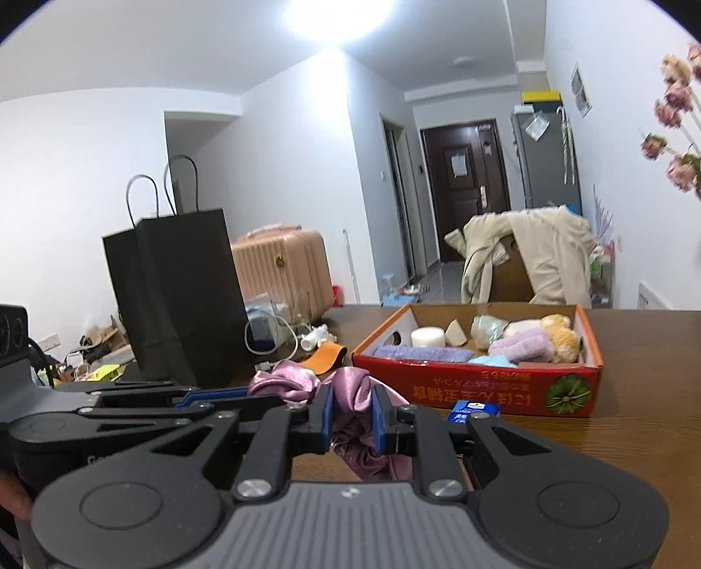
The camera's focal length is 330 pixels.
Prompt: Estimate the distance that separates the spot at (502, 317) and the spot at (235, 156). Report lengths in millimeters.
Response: 3694 millimeters.

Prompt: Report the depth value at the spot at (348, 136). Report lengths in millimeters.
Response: 2647 millimeters.

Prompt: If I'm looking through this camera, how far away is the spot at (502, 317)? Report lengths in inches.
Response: 21.0 inches.

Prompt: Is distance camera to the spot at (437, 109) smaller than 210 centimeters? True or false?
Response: False.

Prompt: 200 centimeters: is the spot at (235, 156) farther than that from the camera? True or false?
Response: True.

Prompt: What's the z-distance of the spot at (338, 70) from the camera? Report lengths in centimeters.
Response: 242.4 centimeters.

